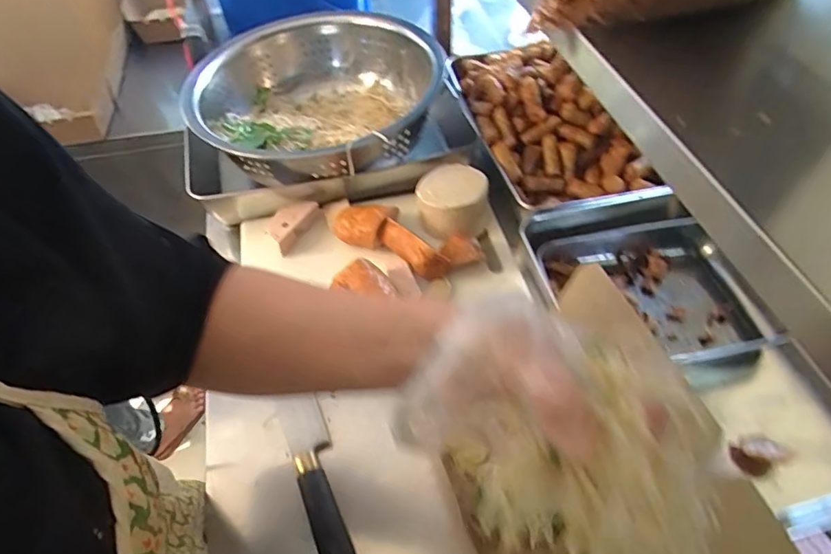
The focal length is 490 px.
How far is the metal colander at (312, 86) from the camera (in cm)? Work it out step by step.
Endpoints: (183, 114), (443, 78)
Actual size ≈ 38.1 cm
Size in the image = √((443 − 183)² + (114 − 78)²) = 262 px
Distance from the camera = focal length × actual size / size in the image = 490 × 38.1 / 262 = 71.3 cm
